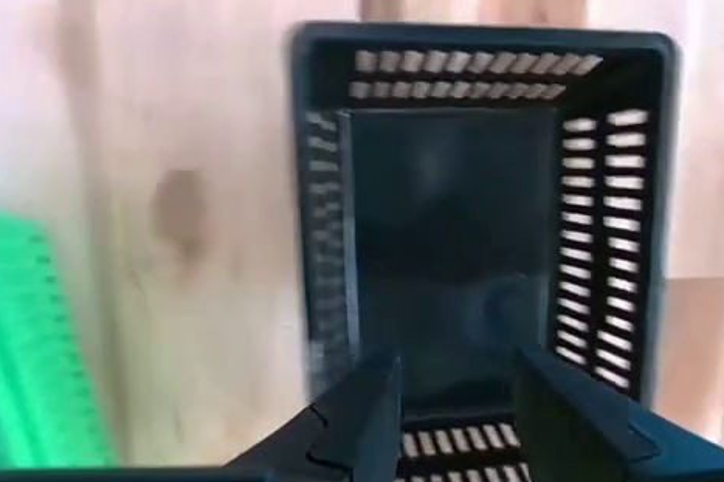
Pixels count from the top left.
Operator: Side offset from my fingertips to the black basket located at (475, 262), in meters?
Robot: right 0.014 m
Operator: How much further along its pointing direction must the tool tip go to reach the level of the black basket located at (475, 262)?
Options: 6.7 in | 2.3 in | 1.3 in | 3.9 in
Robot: 3.9 in
